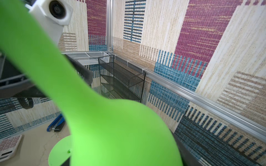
Quick one: depth of the surface at (152,32), in mm?

467

Which of the surface at (62,119) and the surface at (184,58) is at the greater distance from the camera?

surface at (62,119)

At what distance from the camera does the surface at (196,58) appear, in mm?

363

What's the distance from my viewpoint to the surface at (237,107), in mm?

319

